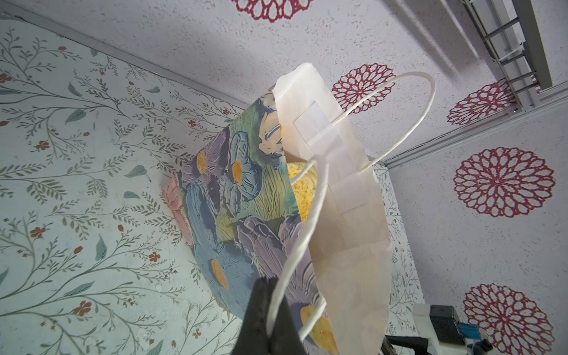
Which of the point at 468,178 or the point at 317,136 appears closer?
the point at 317,136

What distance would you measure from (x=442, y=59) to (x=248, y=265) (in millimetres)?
638

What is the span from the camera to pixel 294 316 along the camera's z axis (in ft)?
0.433

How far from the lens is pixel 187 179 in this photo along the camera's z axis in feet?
0.882

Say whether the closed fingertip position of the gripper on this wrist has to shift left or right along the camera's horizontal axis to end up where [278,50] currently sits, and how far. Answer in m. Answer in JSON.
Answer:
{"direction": "right", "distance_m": 0.024}

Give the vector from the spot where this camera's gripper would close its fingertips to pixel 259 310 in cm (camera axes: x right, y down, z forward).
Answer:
(-0.2, -0.5, -2.2)

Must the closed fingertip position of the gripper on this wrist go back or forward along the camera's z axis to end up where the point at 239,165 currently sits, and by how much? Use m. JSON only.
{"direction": "forward", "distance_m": 0.080}

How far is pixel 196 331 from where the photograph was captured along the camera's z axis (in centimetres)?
31.0

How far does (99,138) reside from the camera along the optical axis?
32.4 centimetres

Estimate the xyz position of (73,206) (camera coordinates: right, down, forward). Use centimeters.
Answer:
(-27.4, 4.1, 28.0)

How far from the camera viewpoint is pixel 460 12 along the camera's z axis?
39.1cm

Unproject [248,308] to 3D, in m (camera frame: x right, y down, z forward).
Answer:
(-0.007, 0.046, 0.074)

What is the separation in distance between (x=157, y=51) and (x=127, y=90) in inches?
4.33

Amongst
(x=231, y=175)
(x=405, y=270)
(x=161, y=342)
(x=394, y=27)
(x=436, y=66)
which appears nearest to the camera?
(x=231, y=175)

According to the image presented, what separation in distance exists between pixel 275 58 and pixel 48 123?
0.415 meters

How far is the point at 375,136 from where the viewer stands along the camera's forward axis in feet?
2.425

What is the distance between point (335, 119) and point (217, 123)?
0.309 meters

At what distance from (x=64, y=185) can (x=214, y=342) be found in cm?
31.5

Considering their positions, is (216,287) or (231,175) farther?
(216,287)

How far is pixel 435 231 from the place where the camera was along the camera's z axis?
74.2 centimetres

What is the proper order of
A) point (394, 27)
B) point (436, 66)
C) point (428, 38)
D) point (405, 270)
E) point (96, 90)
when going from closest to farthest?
point (96, 90)
point (394, 27)
point (428, 38)
point (436, 66)
point (405, 270)

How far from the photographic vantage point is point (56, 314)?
0.241 m

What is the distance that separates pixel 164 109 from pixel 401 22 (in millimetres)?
507

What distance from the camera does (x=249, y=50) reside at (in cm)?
42.9

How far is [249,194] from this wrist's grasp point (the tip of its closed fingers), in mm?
82

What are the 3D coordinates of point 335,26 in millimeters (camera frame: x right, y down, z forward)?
(136, -280, 397)
